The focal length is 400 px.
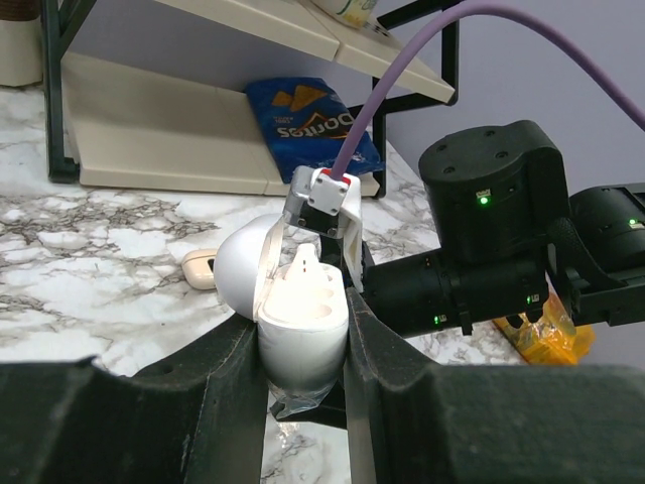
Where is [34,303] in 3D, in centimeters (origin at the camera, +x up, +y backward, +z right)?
(-4.6, -32.3, -24.1)

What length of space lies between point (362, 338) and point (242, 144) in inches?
21.43

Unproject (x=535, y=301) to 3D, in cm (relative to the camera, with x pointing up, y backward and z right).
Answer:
(-3.4, -24.5, 13.1)

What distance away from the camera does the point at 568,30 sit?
2.316 ft

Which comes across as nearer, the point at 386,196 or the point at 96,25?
the point at 96,25

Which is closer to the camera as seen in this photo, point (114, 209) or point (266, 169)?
point (114, 209)

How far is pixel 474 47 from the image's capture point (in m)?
0.842

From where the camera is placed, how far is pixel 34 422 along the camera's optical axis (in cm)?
3.0

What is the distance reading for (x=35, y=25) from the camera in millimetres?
448

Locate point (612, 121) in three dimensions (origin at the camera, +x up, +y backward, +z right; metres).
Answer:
(0.214, -0.668, 0.492)

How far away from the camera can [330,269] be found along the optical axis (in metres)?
0.130

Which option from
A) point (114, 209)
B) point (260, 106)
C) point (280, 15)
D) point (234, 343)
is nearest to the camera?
point (234, 343)

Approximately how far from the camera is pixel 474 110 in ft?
2.802

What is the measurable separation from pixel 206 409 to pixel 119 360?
315mm

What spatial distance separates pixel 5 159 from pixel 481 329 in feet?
2.147

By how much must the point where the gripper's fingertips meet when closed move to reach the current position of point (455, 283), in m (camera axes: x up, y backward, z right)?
(-0.005, -0.100, 0.088)

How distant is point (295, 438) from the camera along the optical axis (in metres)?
0.356

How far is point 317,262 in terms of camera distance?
0.130 metres

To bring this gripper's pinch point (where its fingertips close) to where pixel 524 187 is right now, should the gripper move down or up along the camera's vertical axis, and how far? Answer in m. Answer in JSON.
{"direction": "up", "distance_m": 0.050}

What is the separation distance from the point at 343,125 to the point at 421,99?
0.133m

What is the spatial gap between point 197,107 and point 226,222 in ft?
0.722

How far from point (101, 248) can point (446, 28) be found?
58.1 centimetres

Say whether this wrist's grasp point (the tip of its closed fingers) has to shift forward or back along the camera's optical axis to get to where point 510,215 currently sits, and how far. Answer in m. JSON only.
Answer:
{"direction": "forward", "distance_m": 0.063}

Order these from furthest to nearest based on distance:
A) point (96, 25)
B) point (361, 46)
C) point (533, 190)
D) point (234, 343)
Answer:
point (96, 25) > point (361, 46) > point (533, 190) > point (234, 343)

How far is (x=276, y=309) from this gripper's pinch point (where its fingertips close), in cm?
4.8

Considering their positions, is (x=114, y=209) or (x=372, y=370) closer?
(x=372, y=370)

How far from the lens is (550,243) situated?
0.766 ft
